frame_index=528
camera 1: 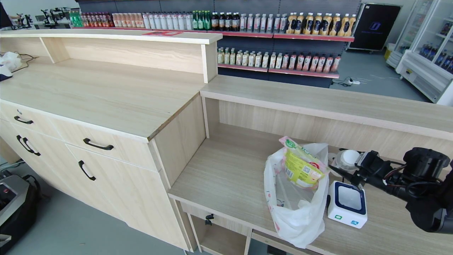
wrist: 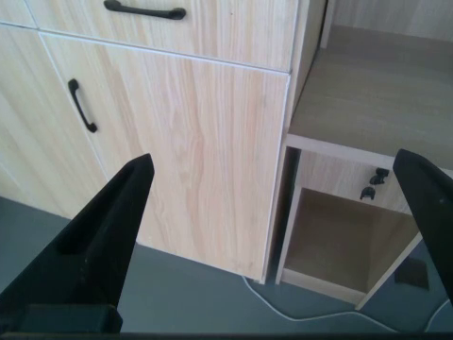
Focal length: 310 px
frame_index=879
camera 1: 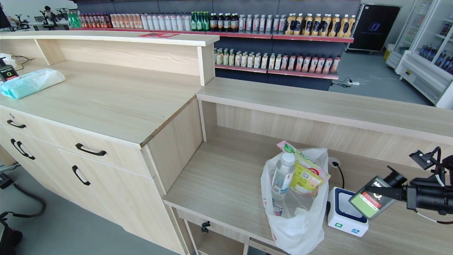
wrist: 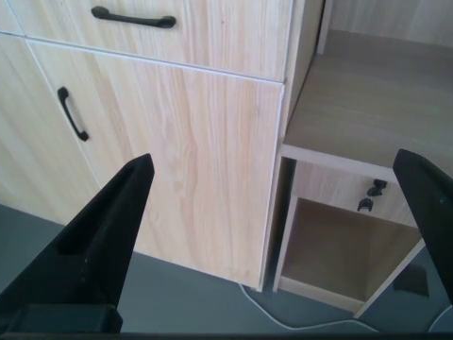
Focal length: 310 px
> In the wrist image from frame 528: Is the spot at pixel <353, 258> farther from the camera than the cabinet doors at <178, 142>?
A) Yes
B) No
A
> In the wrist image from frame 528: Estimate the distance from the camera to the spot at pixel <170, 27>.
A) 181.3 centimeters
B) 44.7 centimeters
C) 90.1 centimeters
B
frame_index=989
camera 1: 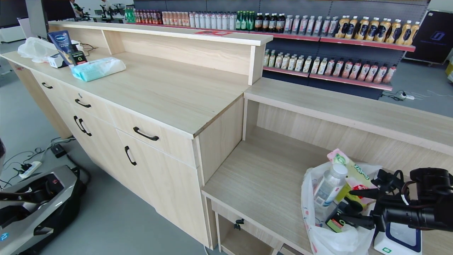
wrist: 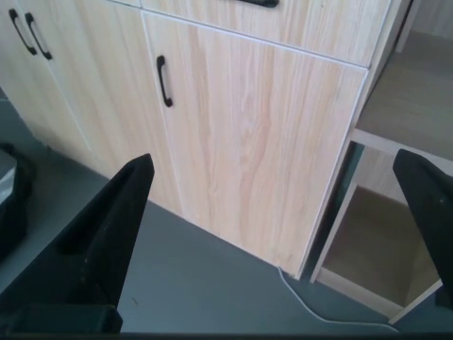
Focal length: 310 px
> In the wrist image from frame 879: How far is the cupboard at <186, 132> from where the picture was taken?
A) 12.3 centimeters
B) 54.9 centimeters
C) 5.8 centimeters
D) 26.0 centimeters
B
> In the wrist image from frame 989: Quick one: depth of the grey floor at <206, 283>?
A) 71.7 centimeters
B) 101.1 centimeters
B
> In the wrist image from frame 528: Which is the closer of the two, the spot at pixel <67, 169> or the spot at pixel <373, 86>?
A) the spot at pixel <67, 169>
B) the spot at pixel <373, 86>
B
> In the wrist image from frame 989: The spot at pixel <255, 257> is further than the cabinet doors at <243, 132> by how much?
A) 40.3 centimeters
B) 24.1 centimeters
A
